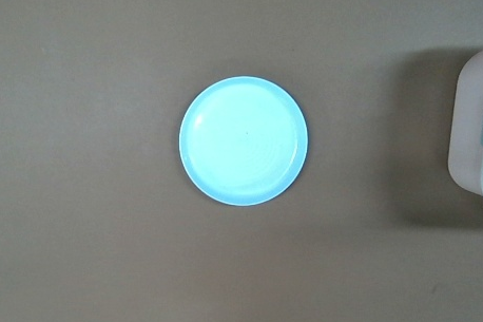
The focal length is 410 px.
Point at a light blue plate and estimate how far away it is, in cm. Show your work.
Position in the image: (242, 129)
Edge pixels: (179, 141), (307, 141)
Span in pixels = 307 - 179 = 128 px
Actual span ≈ 18.5 cm
Depth = focal length · actual span / span in pixels = 410 · 18.5 / 128 = 59.3 cm
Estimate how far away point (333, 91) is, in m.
0.59
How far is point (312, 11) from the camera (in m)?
0.57
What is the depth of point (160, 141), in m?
0.62
